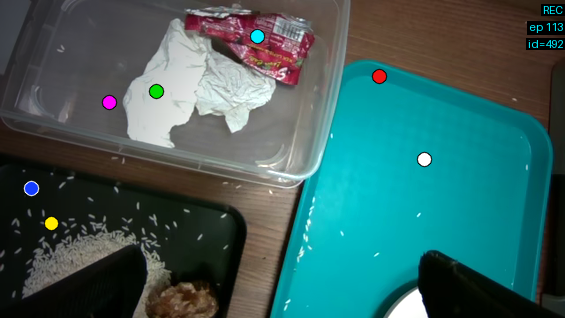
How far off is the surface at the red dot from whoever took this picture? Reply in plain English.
The surface at the red dot sits about 0.358 metres away.
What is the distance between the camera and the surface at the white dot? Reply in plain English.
Close to 0.355 metres.
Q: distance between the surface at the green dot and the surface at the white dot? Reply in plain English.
Close to 0.318 metres.
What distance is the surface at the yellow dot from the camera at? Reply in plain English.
That's 0.286 metres.
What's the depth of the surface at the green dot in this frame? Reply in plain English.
Roughly 0.290 metres from the viewpoint.
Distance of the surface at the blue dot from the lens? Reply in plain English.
Around 0.288 metres.
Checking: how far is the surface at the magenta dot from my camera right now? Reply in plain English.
Somewhere near 0.308 metres.
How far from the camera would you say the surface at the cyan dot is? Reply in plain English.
0.311 metres.
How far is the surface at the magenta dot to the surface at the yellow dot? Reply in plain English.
Around 0.137 metres.
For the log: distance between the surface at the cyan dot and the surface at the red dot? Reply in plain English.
The distance is about 0.158 metres.
